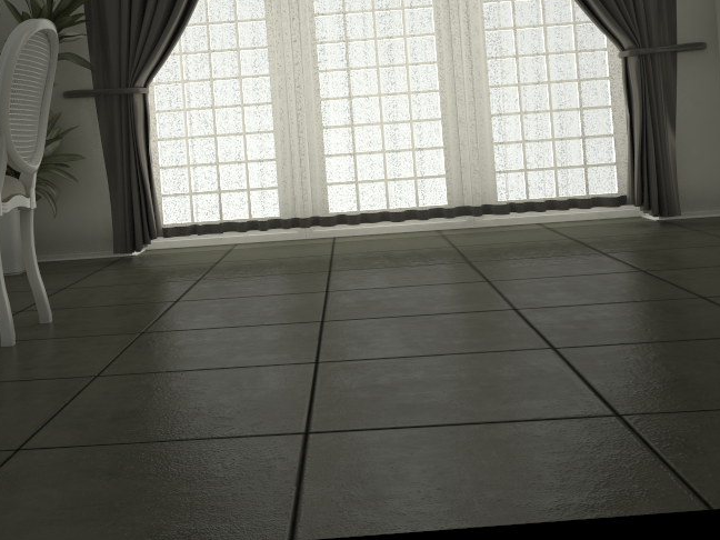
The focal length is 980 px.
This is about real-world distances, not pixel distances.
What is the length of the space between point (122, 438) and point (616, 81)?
4.13 m

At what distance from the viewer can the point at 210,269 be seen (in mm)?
4743

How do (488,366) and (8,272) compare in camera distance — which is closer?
(488,366)

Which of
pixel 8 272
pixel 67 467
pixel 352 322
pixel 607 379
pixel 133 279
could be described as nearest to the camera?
pixel 67 467

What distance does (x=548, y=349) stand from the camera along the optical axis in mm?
2622

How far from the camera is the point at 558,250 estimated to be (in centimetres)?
459

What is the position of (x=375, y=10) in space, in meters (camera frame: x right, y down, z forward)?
(0.09, -1.46, 5.44)

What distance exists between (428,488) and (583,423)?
1.45ft

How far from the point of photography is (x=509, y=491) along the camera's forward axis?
1646 millimetres

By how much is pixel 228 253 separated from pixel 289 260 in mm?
614

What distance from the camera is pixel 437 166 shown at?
219 inches

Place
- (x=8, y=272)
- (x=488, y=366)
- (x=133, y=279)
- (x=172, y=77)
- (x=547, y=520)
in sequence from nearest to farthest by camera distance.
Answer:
1. (x=547, y=520)
2. (x=488, y=366)
3. (x=133, y=279)
4. (x=8, y=272)
5. (x=172, y=77)

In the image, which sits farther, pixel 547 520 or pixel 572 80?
pixel 572 80

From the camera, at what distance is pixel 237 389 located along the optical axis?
2399 millimetres

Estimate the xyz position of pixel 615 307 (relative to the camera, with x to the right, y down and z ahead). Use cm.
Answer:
(79, 11, 314)

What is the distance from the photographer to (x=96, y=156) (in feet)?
18.2

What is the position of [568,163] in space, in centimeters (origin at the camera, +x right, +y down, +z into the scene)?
(117, -60, 558)

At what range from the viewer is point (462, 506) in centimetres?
160

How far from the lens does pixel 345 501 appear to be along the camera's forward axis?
164 cm

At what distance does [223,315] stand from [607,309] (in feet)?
4.18

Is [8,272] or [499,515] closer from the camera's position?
[499,515]

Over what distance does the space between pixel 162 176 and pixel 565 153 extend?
2251mm

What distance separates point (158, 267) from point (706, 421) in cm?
347
